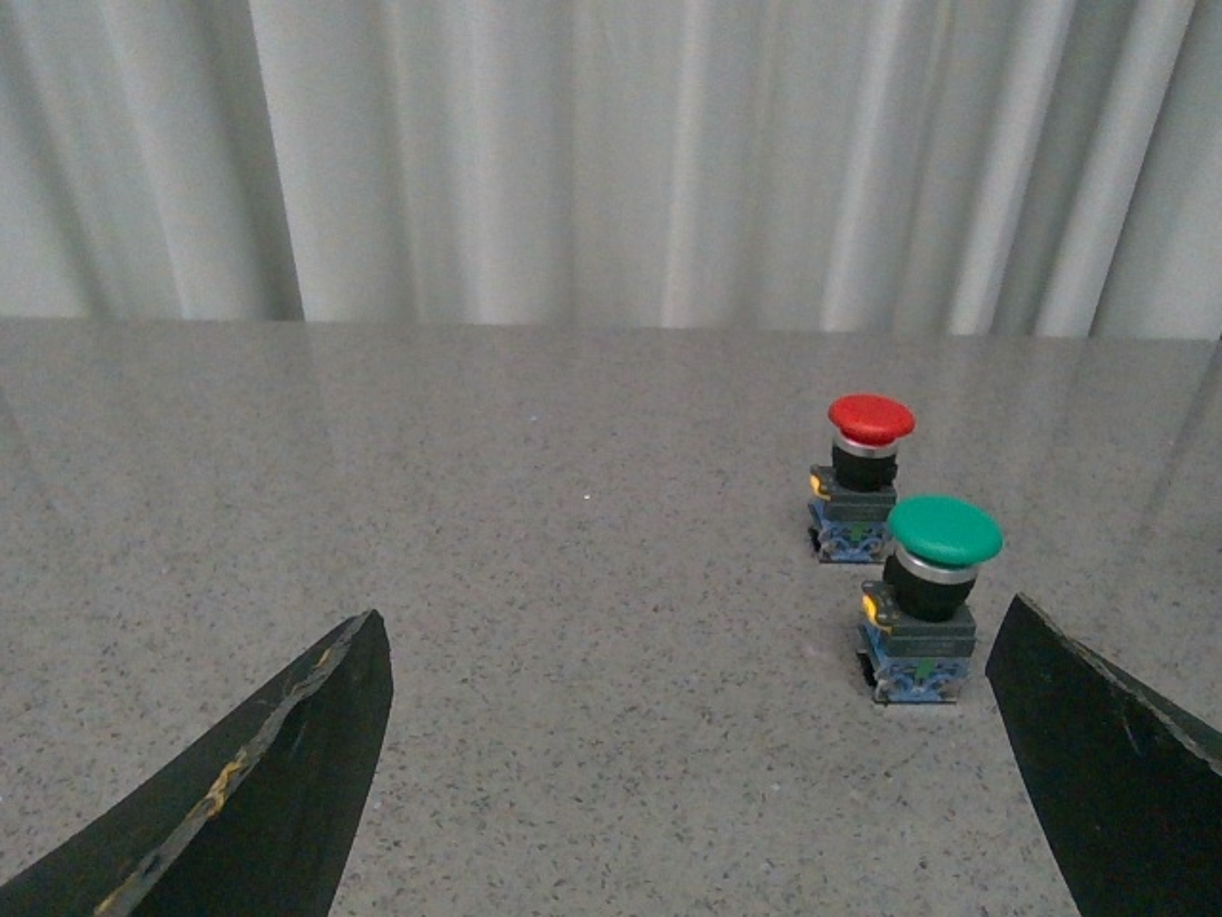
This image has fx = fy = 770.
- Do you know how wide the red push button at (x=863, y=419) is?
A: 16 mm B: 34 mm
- B: 34 mm
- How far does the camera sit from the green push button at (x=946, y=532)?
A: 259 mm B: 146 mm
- A: 259 mm
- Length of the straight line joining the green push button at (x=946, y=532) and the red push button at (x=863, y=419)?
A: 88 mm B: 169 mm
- A: 88 mm
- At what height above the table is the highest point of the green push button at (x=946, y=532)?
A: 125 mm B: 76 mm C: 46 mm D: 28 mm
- B: 76 mm
